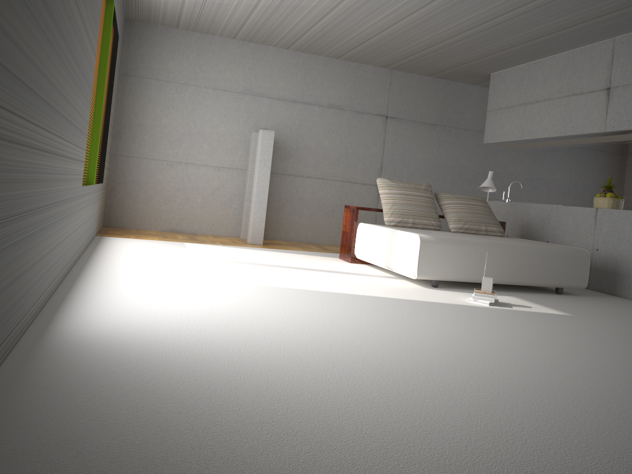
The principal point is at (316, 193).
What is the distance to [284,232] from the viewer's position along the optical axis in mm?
9047

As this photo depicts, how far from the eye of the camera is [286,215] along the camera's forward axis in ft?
29.7

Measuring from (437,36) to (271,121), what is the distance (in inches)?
117

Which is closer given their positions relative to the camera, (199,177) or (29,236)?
(29,236)

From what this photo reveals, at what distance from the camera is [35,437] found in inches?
62.7

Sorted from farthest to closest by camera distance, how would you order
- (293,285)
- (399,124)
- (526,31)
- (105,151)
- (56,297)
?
(399,124) → (105,151) → (526,31) → (293,285) → (56,297)

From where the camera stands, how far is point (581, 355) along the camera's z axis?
10.9 ft

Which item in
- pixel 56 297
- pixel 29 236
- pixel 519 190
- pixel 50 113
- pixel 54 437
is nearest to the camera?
pixel 54 437

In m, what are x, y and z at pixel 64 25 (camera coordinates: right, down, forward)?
(-1.27, -0.85, 2.75)

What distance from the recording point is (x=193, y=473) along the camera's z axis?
1.49m

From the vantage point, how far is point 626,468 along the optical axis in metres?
1.81

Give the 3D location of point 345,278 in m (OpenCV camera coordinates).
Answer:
(0.30, 0.85, 5.50)

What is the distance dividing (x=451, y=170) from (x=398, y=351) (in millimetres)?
7438

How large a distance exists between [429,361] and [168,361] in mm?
1314

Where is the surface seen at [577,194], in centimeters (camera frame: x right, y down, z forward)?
(522, 2, 1090)

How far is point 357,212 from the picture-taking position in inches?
270

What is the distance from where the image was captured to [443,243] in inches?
214

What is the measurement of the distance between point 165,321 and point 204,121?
590 centimetres

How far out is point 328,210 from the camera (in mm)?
9274

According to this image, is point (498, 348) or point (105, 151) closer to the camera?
point (498, 348)

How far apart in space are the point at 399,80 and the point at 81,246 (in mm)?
6380

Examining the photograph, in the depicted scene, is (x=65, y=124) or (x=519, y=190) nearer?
(x=65, y=124)

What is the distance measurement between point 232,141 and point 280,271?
3752 mm
